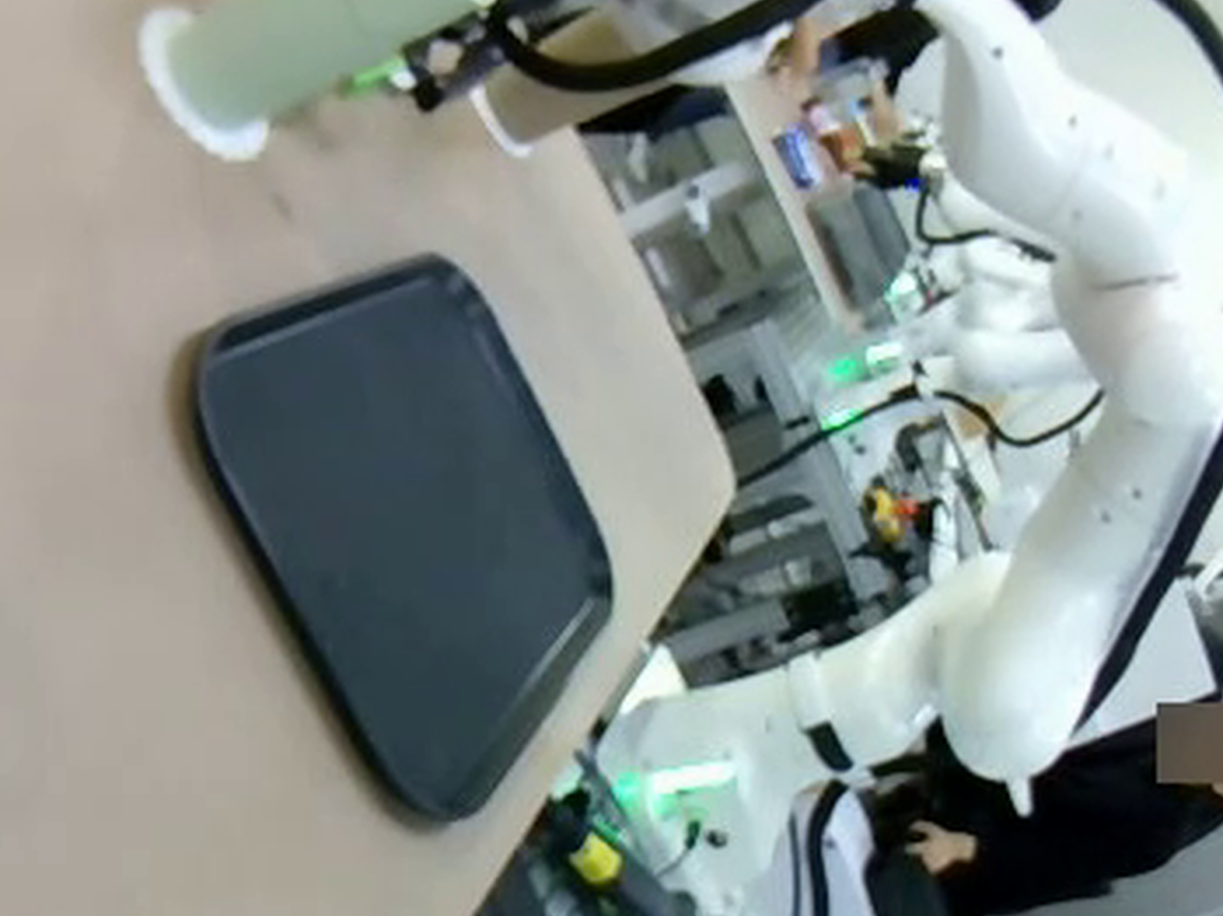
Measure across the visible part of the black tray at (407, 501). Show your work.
Actual size: about 26.7 cm
Opposite edges: (304, 297), (527, 744)
Apparent size = sqrt((527 - 304)^2 + (744 - 297)^2) = 500 px
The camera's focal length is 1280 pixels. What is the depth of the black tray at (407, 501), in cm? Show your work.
Depth = focal length * actual size / apparent size = 1280 * 26.7 / 500 = 68.4 cm
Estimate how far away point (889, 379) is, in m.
2.657
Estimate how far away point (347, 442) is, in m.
0.645
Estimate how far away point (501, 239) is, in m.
0.906
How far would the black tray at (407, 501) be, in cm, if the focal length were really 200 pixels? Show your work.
Depth = focal length * actual size / apparent size = 200 * 26.7 / 500 = 10.7 cm
